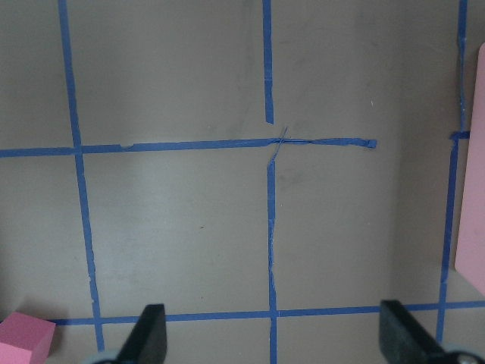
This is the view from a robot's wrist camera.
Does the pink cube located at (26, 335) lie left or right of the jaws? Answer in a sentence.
From the hand's current position, the pink cube located at (26, 335) is to the left.
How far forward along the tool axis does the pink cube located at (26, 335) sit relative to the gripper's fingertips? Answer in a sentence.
Along the tool axis, the pink cube located at (26, 335) sits beyond the tool tip by 0.271 m.
